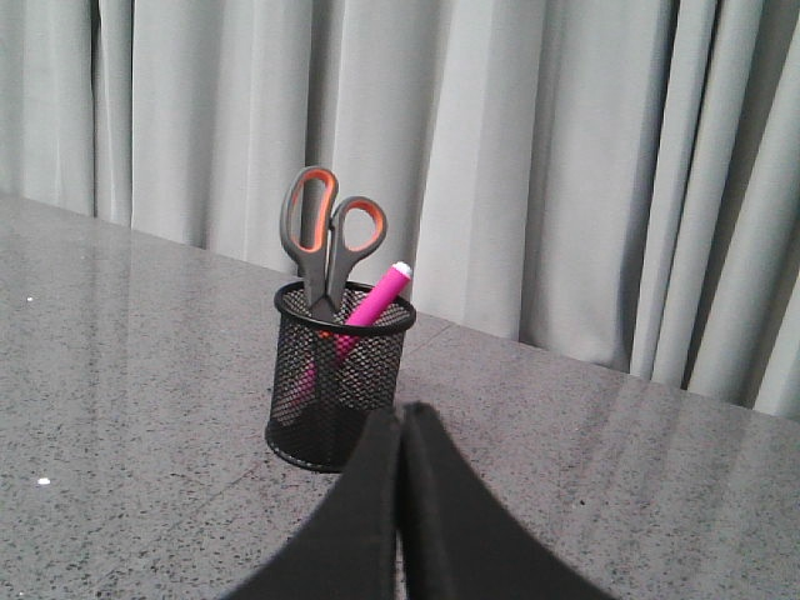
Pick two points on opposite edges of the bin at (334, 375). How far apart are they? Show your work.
True size ~ 12.7 cm
Opposite edges: (333, 472), (347, 285)
Apparent size = sqrt((347 - 333)**2 + (472 - 285)**2) = 188 px
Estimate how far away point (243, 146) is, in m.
0.785
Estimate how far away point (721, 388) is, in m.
0.604
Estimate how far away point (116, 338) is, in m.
0.502
